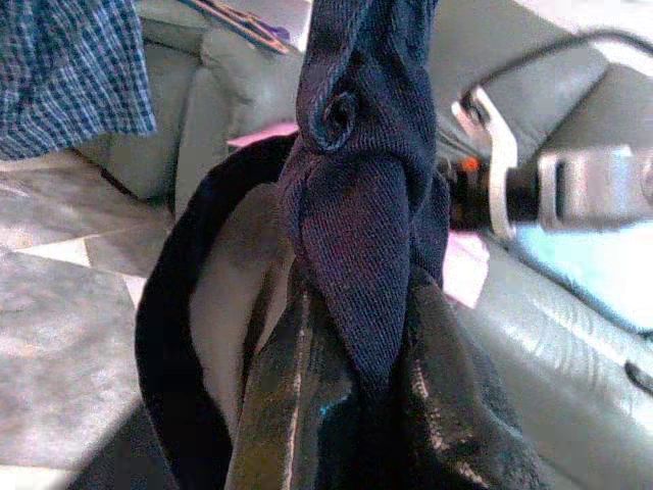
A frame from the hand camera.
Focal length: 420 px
**How much further from the camera does the spot at (516,185) appear to be than the spot at (336,361) in cm?**
25.4

**What distance separates the spot at (344,241) from the camera in cm?**
6.7

**The green sofa at (193,111) — depth in cm?**
96.8

**What is the direct line distance between the green sofa at (193,111) and the spot at (516,185) in cm?**
84.7

**The spot at (407,81) — depth in cm?**
7.2

**What's the camera depth reading for the spot at (604,368) in cm?**
83.4

